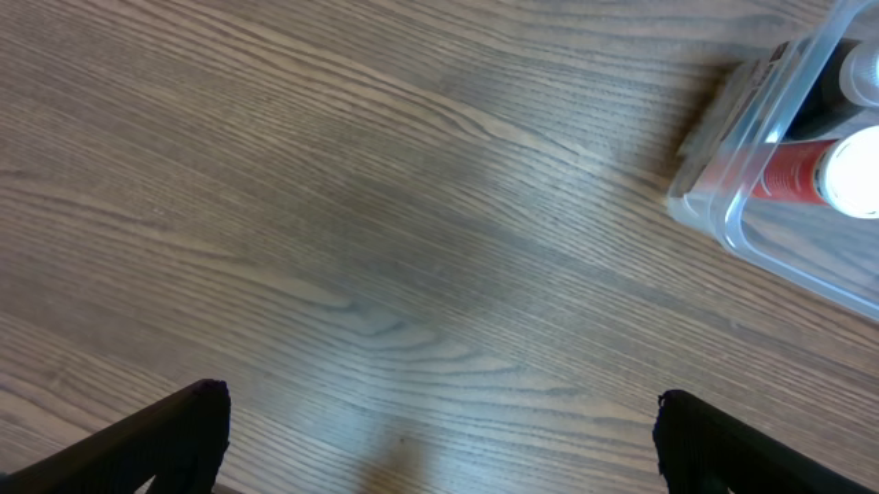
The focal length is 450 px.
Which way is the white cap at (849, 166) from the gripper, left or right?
right
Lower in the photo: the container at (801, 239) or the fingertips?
the fingertips
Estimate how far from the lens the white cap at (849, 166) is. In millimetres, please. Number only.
168
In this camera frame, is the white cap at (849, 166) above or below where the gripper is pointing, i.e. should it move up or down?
up
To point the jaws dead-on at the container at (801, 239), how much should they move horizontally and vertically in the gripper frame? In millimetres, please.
right: 249, down: 56
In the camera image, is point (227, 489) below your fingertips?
yes
